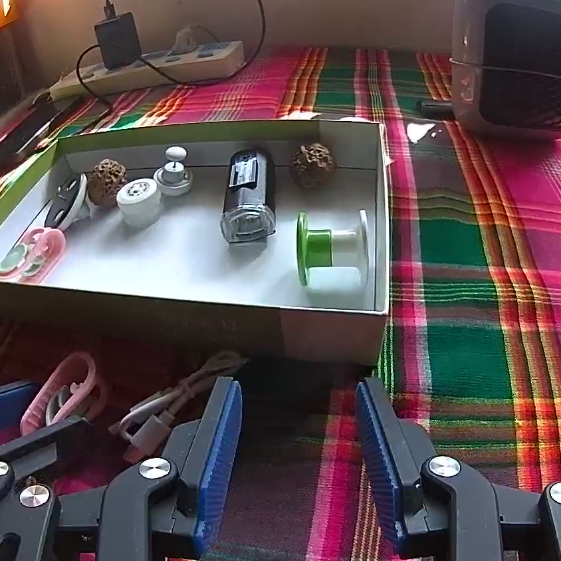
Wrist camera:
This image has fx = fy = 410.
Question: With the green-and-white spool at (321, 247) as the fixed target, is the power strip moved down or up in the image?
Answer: down

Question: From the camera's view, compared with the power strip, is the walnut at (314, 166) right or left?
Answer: right

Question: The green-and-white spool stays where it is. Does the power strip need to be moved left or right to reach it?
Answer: right

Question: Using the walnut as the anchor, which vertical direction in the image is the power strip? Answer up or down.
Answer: up

